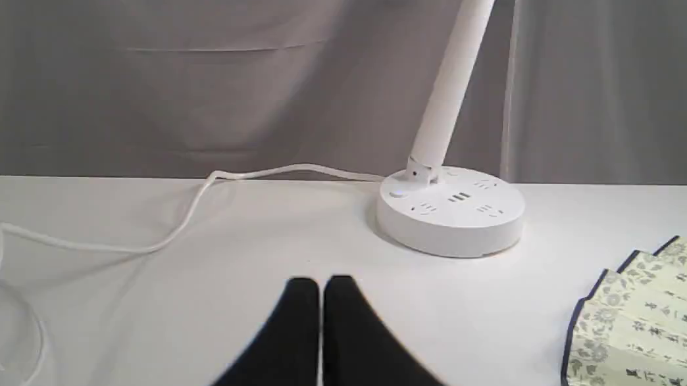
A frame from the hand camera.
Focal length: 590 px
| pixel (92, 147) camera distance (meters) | 1.45 |
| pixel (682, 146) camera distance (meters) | 1.42 |
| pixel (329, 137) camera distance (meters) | 1.42 |
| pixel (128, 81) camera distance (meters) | 1.38 |
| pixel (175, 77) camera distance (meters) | 1.38 |
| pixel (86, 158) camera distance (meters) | 1.46 |
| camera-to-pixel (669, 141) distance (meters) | 1.41 |
